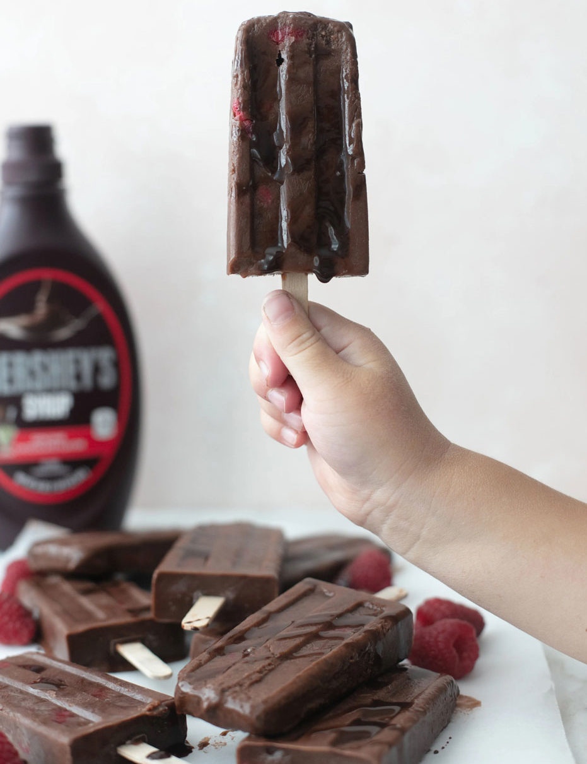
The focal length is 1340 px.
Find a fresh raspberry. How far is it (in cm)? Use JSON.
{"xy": [446, 647], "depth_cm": 49.9}
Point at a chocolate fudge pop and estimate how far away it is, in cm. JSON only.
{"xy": [296, 151], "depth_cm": 46.7}
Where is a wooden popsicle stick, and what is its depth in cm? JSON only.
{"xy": [144, 660], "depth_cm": 50.4}
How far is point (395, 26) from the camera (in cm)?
66.8
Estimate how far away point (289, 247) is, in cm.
47.1
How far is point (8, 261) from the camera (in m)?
0.648
